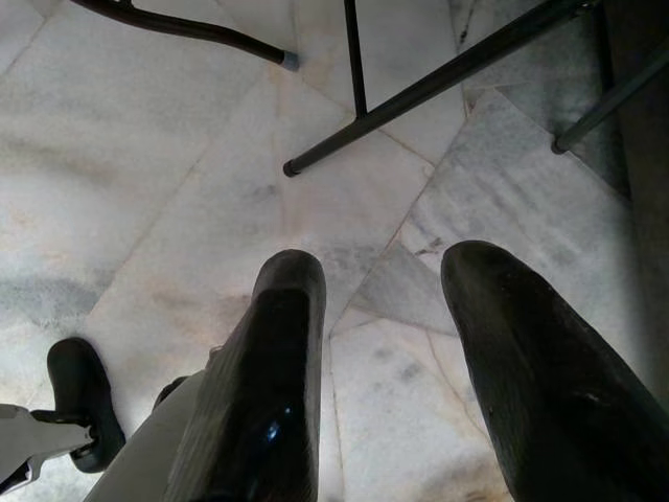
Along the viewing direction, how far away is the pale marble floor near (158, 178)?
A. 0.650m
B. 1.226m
A
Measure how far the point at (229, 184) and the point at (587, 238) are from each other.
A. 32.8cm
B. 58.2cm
B
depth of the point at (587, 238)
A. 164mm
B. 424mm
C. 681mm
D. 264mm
C
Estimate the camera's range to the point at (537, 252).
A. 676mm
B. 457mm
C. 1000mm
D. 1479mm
A
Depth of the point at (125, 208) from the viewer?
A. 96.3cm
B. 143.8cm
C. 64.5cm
C
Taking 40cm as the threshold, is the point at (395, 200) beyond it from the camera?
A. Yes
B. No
A
